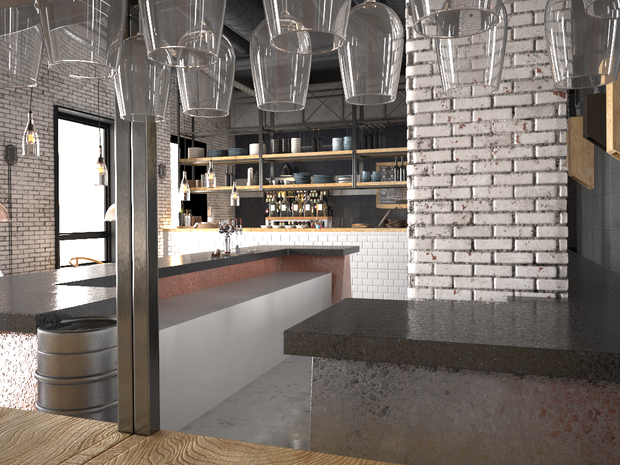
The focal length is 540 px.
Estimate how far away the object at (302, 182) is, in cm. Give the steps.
Endpoints: (294, 182), (311, 181)
Real size ≈ 33.1 cm
Apparent size = sqrt((311 - 294)^2 + (182 - 181)^2) = 17 px
Distance from the camera = focal length * real size / apparent size = 540 * 33.1 / 17 = 1051.4 cm
